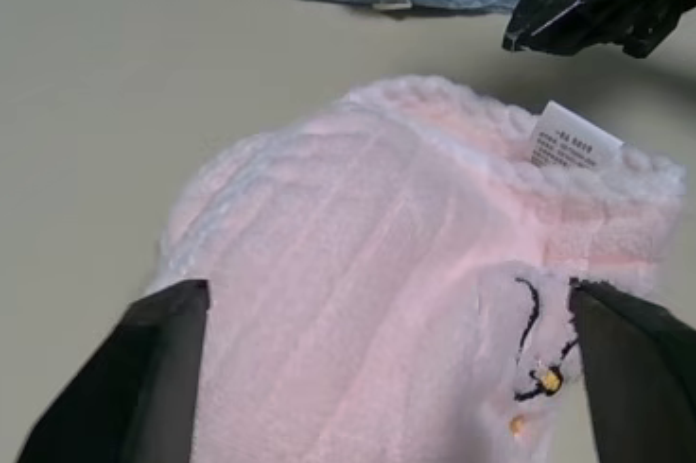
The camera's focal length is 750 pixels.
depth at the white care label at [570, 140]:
223 mm
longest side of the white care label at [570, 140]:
23 mm
